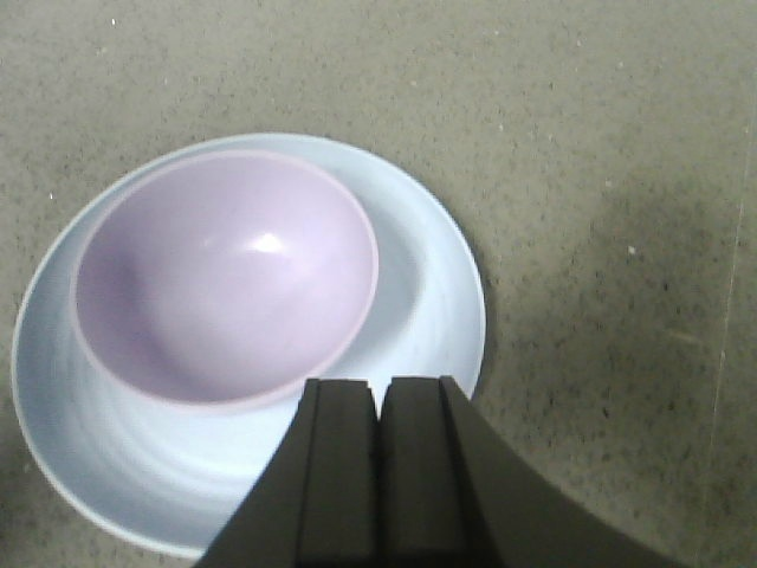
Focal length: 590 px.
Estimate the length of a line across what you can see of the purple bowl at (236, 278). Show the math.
Physical size ≈ 13.1 cm
Endpoints: (73, 278), (376, 278)
Apparent size = 376 - 73 = 303 px
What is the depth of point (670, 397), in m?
0.294
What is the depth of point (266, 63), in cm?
41.5
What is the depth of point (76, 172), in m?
0.360
